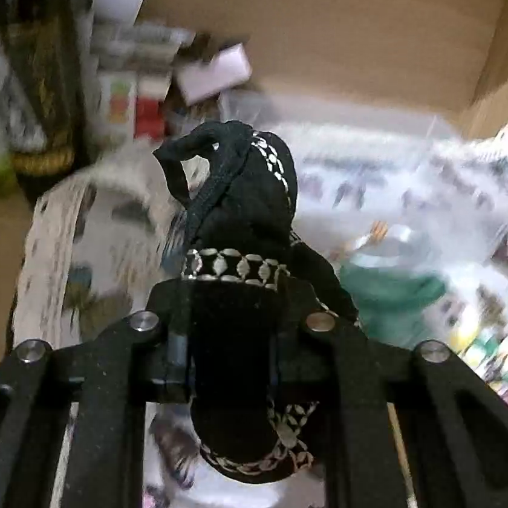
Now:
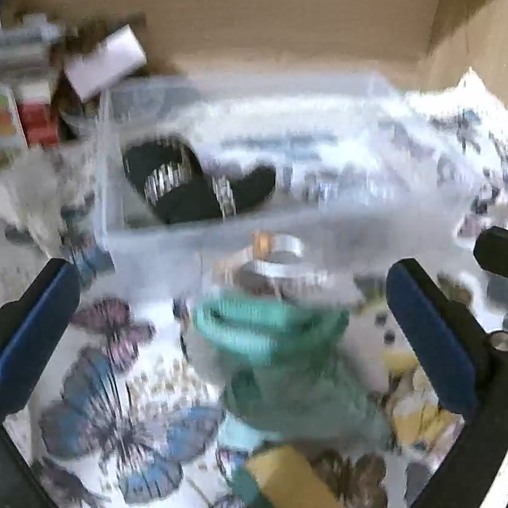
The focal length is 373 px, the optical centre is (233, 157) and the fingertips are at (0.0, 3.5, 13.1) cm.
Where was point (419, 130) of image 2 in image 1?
[464, 170]
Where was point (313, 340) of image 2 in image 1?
[423, 298]
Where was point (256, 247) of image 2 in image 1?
[373, 232]
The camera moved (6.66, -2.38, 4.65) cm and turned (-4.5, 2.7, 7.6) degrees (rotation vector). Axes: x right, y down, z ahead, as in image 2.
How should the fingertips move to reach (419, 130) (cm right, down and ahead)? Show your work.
Same point in image 1: (464, 170)
Lens distortion: too large to triangulate
Estimated depth ~ 28.6 cm
Right of the camera ~ 15.7 cm
Down from the camera ~ -2.3 cm
From the fingertips = (right, down, depth) - fingertips = (15.7, -2.3, 28.6) - (0.0, 3.5, 13.1) = (15.7, -5.8, 15.5) cm
Between the fingers? no
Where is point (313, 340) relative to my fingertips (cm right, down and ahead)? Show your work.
Same point in image 1: (423, 298)
Lens distortion: noticeable, but triangulation still works here
With the camera's turn undone = (423, 298) rotated by (4.5, -2.7, -7.6) degrees = (412, 239)
Disparity in y = 239 - 340 = -101 px
Pixels from centre = 239 - 157 = 82 px
Depth = (focal length * move down - pixels from centre * move ahead) / disparity = (373 * (-2.38) - 82 * 4.65) / (-101) = (-887.74 - 381.3) / (-101) = -1269.04 / (-101) = 12.6 cm
Right of the camera ~ 3.0 cm
Down from the camera ~ 6.9 cm
From the fingertips = (right, down, depth) - fingertips = (3.0, 6.9, 12.6) - (0.0, 3.5, 13.1) = (3.0, 3.4, -0.5) cm
Between the fingers? no
